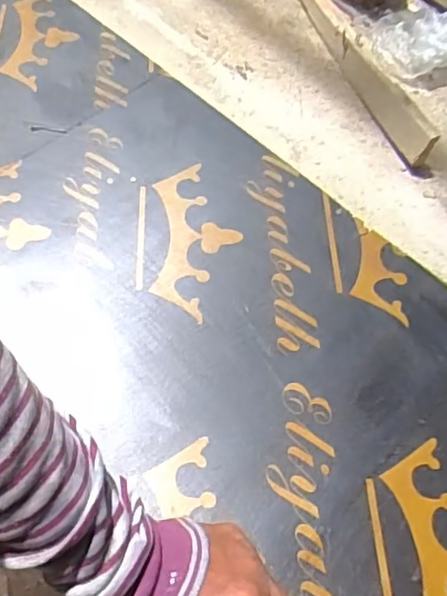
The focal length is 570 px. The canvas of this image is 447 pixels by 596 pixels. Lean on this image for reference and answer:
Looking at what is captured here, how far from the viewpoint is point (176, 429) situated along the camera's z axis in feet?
1.450

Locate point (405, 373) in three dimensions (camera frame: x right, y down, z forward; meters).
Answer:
(0.149, 0.063, 0.489)

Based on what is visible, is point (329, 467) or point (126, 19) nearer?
point (329, 467)

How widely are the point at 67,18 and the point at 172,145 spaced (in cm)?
23.0

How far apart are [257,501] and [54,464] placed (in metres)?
0.189

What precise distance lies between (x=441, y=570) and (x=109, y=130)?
0.486m

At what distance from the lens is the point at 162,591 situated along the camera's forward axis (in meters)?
0.325

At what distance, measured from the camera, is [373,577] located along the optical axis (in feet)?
1.343

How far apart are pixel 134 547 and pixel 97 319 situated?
0.213m

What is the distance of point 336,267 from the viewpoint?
532 mm

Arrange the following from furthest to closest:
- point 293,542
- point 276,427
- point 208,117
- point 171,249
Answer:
point 208,117 → point 171,249 → point 276,427 → point 293,542

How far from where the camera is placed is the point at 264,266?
1.719 ft

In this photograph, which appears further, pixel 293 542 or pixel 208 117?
pixel 208 117

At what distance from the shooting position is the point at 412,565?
16.37 inches

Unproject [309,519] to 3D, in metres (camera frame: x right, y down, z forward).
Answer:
(0.061, 0.161, 0.421)

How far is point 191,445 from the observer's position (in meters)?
0.436

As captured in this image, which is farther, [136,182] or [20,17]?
[20,17]

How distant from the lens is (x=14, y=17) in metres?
0.657

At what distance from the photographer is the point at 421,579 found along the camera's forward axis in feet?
1.349

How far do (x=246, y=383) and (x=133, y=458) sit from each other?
10.8 cm

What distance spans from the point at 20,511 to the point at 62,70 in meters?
0.504

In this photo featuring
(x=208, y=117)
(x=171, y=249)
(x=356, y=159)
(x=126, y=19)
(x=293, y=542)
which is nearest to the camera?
(x=293, y=542)

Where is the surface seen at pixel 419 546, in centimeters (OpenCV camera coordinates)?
(13.9, 17.8, 42.3)
